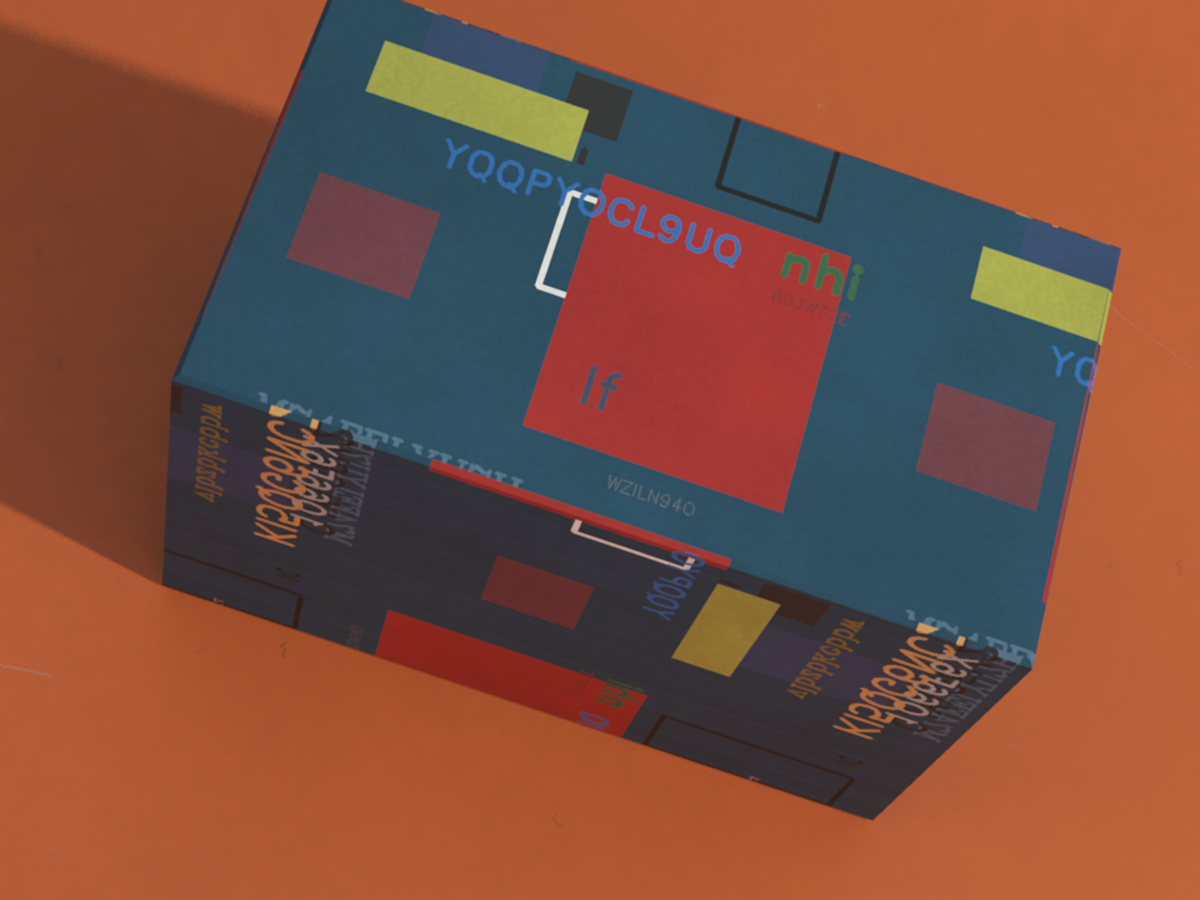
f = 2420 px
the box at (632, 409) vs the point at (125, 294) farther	The point at (125, 294)
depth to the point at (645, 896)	373 millimetres
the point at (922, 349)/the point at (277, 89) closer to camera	The point at (922, 349)
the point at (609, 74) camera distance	341 millimetres
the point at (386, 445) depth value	312 millimetres
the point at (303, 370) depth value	314 millimetres
